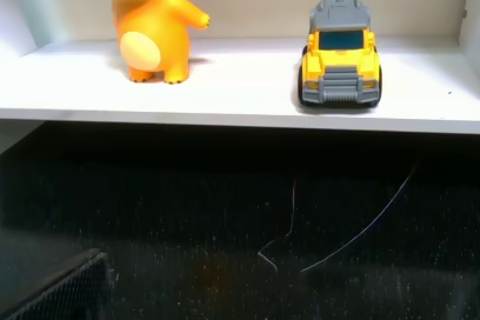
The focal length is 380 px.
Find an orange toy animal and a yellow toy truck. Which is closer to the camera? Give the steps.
Orange toy animal: at (154, 14), depth ≈ 32.7 cm
Yellow toy truck: at (340, 78), depth ≈ 26.8 cm
Depths: 26.8 < 32.7
Closer: yellow toy truck
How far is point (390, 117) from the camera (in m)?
0.285
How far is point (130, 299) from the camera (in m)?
0.275
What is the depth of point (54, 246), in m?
0.325
